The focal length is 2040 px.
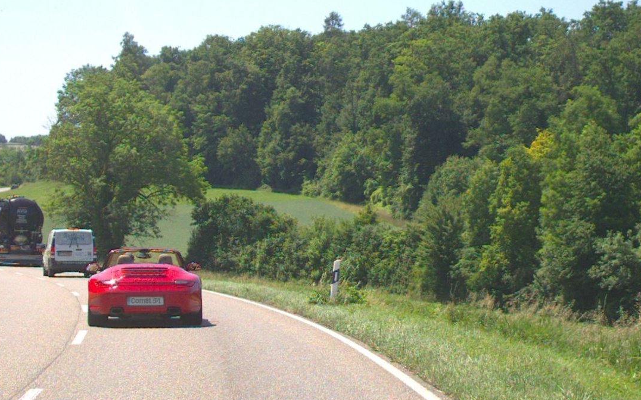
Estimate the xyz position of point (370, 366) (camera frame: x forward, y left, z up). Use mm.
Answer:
(22748, -565, -1852)

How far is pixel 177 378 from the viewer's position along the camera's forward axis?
20.9 m

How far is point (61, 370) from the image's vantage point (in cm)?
2194

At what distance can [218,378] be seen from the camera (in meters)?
20.8

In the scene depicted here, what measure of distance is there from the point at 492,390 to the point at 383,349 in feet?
25.3

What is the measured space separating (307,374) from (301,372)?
51 cm

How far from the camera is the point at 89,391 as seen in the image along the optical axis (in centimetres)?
1926

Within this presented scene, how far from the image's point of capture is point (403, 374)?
69.7 ft

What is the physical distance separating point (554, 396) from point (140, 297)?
1476cm

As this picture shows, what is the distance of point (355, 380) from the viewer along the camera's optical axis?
67.9ft

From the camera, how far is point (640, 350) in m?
26.3

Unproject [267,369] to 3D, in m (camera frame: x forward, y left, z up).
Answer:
(22.14, 0.58, -1.83)

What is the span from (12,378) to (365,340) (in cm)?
802

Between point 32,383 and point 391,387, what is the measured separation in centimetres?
351

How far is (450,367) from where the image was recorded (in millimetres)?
21176

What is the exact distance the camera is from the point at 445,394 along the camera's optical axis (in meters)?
18.9

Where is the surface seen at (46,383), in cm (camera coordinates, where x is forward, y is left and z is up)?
(1999, 269, -179)

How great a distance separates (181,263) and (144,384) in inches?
475
